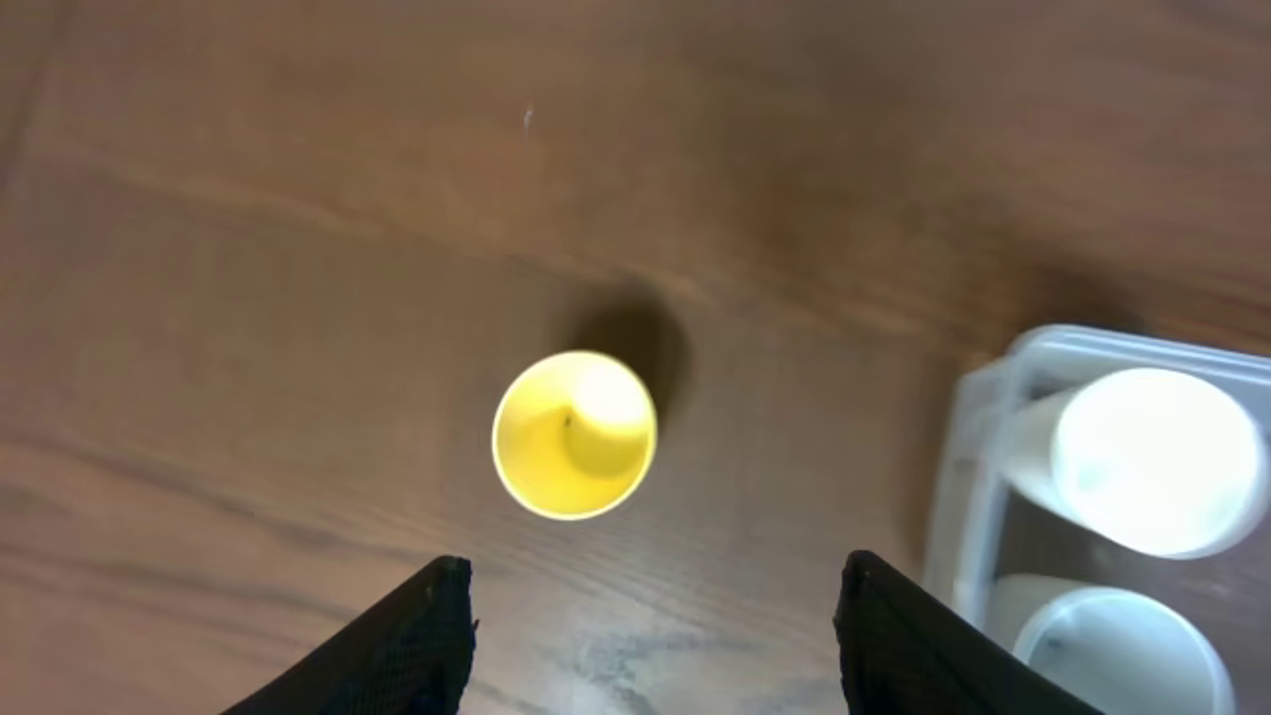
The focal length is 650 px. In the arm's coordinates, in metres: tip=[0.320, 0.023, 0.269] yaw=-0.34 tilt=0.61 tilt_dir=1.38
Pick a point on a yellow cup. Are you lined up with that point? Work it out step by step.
Yellow cup: pixel (576, 418)
Where the gripper would land if lowered vertically: (687, 487)
Error right in the image ≈ -0.064 m
Error up in the image ≈ 0.039 m
Image right, in the arm's axes = (cos(yaw), sin(yaw)) = (cos(-0.34), sin(-0.34)) = (0.943, -0.333)
Image up, in the arm's axes = (-sin(yaw), cos(yaw)) = (0.333, 0.943)
Move = error right × image right + error up × image up = -0.064 × (0.943, -0.333) + 0.039 × (0.333, 0.943) = (-0.047, 0.058) m
Target = tip + move = (0.320, 0.023) + (-0.047, 0.058) = (0.273, 0.081) m
Length of the move = √((-0.047)² + 0.058²) = 0.075 m
Lined up (within 0.02 m)? 0.075 ≥ 0.02, so no
